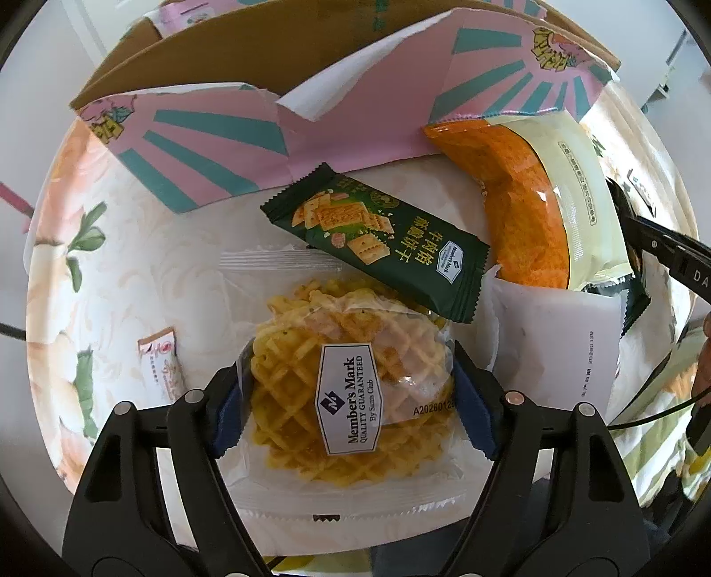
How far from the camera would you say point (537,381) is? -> 3.2 in
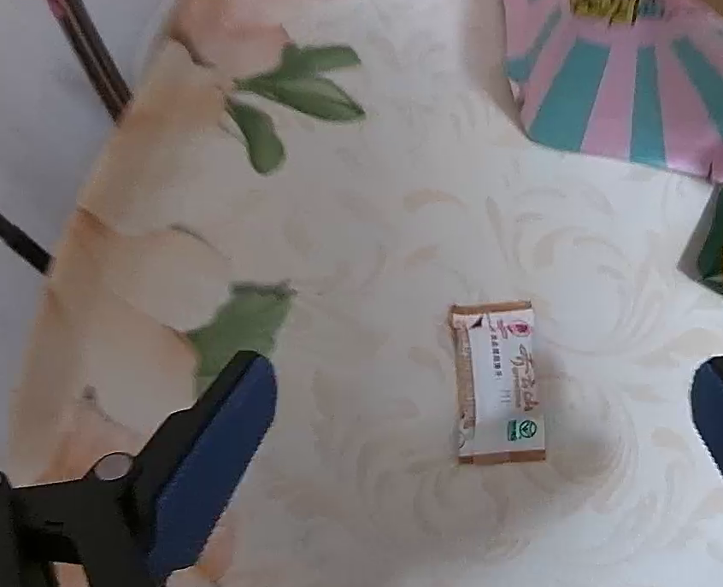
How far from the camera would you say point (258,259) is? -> 7.7 in
